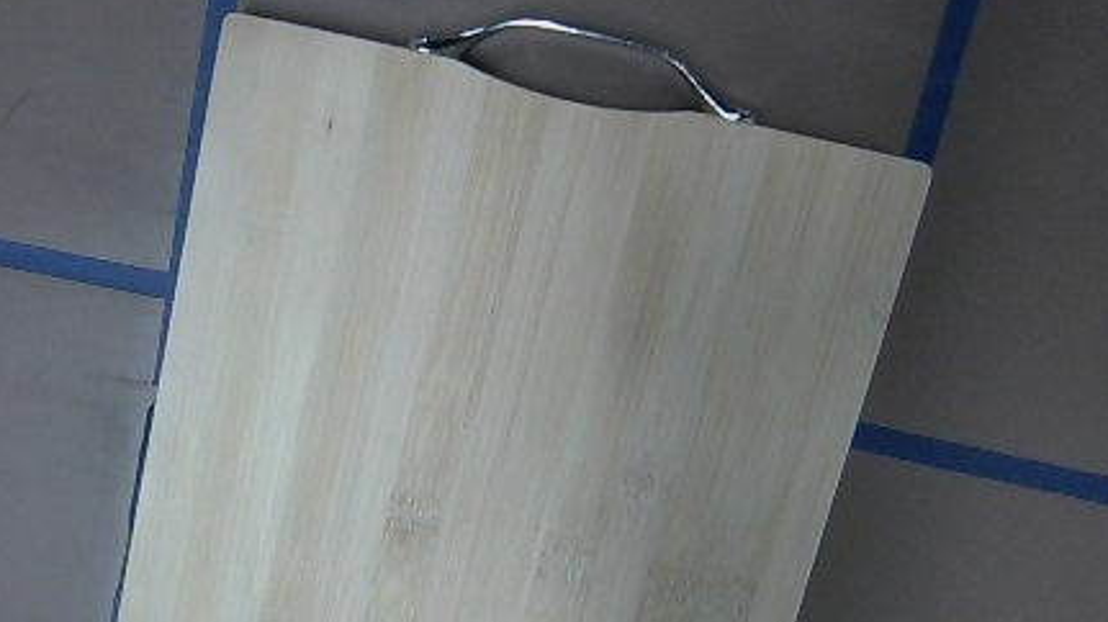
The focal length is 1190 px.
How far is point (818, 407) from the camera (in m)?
0.409
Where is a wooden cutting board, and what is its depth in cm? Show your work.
Position in the image: (523, 358)
Edge pixels: (153, 438), (801, 593)
Size in the image = √((801 - 153)² + (593 - 438)²) = 666 px
Real size ≈ 23.9 cm
Depth = focal length · real size / size in the image = 1190 · 23.9 / 666 = 42.7 cm
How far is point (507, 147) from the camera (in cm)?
40.4
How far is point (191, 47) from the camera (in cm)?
41.9
